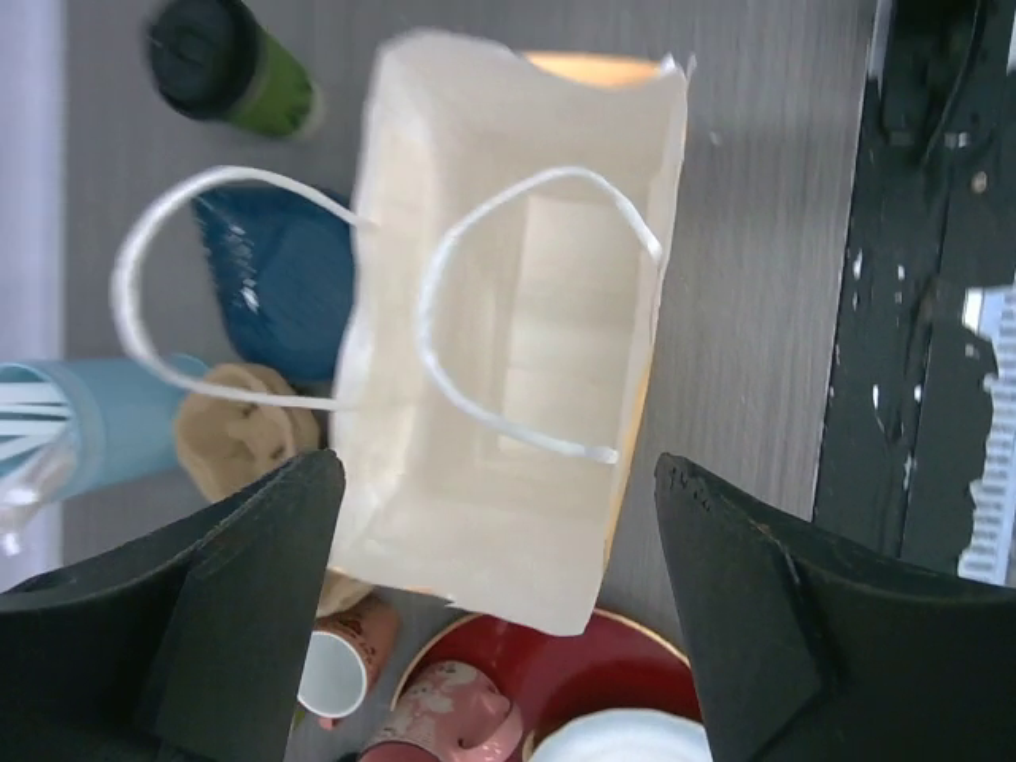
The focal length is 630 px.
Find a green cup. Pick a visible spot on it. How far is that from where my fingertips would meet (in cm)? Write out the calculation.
Where the fingertips would meet: pixel (495, 461), depth ≈ 14.9 cm
Green cup: pixel (219, 70), depth ≈ 41.5 cm
Ahead = object depth − fingertip depth = 41.5 − 14.9 = 26.6 cm
Right of the fingertips ≈ -19.1 cm
Down from the fingertips ≈ -22.9 cm
Straight-line distance = √(ahead² + right² + down²) = √(26.6² + (-19.1)² + (-22.9)²) = 40.0 cm
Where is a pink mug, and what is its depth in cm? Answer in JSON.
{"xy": [453, 715], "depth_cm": 45.4}
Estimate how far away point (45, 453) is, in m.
0.440
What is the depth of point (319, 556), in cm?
13.3
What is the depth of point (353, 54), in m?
0.520
